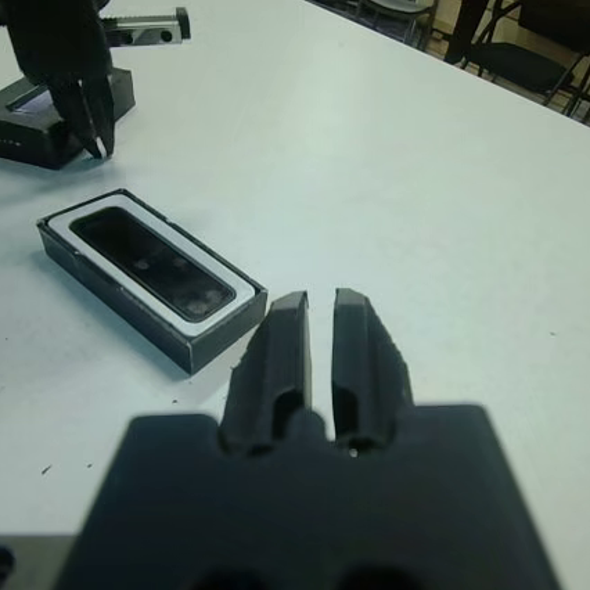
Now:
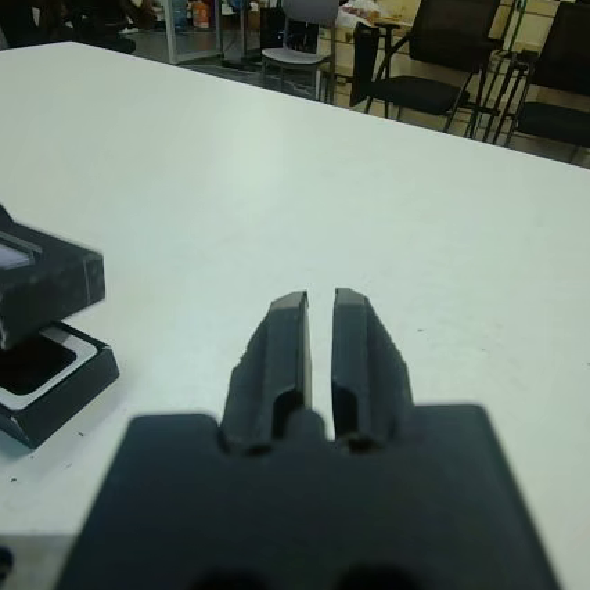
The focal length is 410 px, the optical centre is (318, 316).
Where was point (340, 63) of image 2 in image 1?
[440, 16]
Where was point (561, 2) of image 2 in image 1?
out of view
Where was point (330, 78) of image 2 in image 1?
[425, 31]
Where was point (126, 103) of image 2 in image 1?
[248, 28]
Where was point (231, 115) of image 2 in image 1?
[353, 60]
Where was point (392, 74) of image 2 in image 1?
[495, 39]
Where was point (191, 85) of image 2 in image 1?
[311, 19]
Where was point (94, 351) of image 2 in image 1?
[252, 293]
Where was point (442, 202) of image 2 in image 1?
[572, 198]
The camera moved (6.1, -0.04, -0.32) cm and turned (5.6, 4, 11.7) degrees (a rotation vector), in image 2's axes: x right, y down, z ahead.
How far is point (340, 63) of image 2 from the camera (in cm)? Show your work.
In image 1: (440, 16)
Lens distortion: small
With the camera's turn undone = (440, 16) rotated by (-5.6, -4, -11.7) degrees = (349, 63)
Parallax in x = 349 - 340 = 9 px, too small to triangulate
Depth ~ 264.6 cm
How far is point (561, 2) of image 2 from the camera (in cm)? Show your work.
In image 1: out of view, so can't triangulate
Depth ~ 208.5 cm
